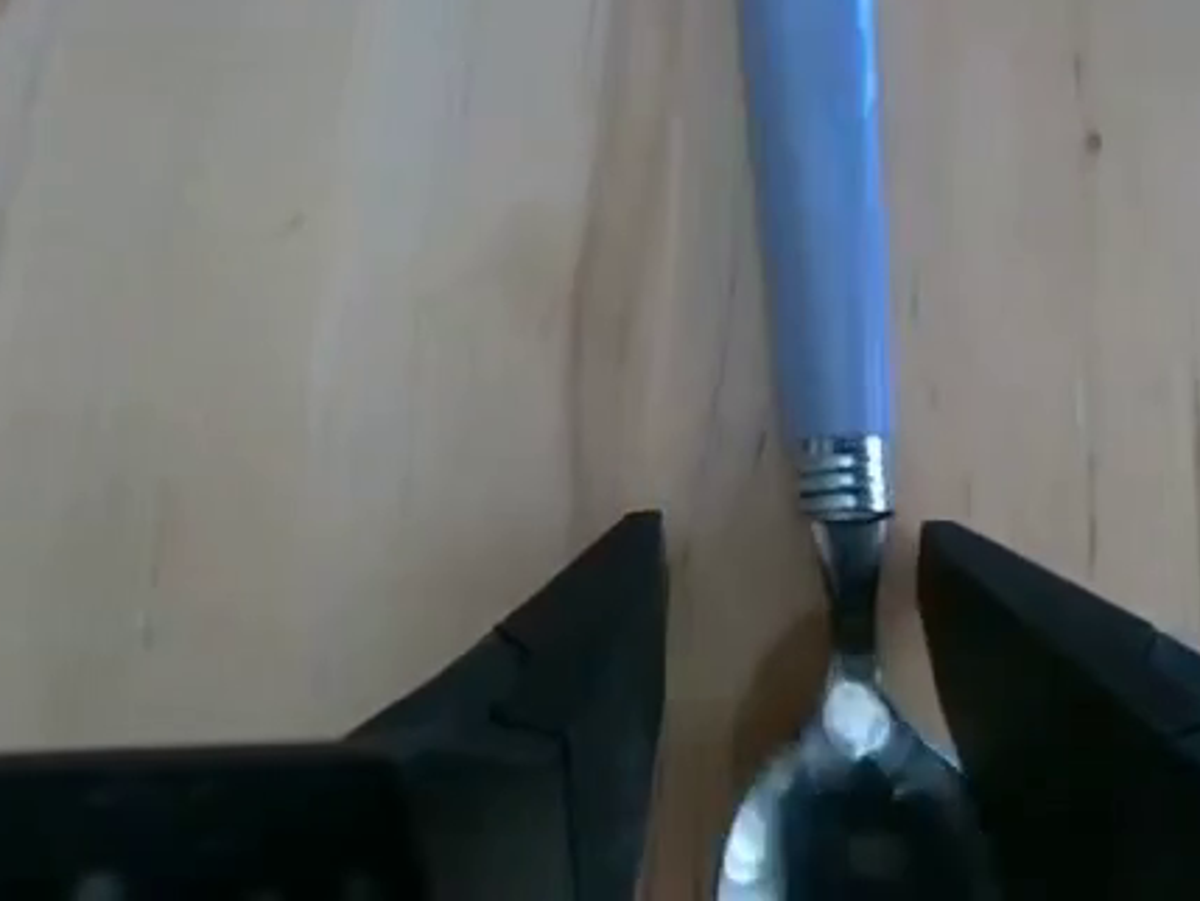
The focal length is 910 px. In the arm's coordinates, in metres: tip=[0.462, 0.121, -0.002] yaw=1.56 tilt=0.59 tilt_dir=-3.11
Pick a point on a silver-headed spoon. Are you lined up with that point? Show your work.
Silver-headed spoon: pixel (857, 826)
Where the gripper would land: (813, 553)
Offset right in the picture ~ 0.004 m
Offset up in the picture ~ -0.030 m
Picture right, in the arm's axes = (cos(yaw), sin(yaw)) = (cos(1.56), sin(1.56)) = (0.011, 1.000)
Picture up, in the arm's axes = (-sin(yaw), cos(yaw)) = (-1.000, 0.011)
Move = offset right * picture right + offset up * picture up = 0.004 * (0.011, 1.000) + (-0.030) * (-1.000, 0.011) = (0.030, 0.004) m
Goal = tip + move = (0.462, 0.121) + (0.030, 0.004) = (0.492, 0.125) m
Distance to move = sqrt(0.030**2 + 0.004**2) = 0.030 m
Lined up (within 0.02 m)? 0.030 >= 0.02, so no
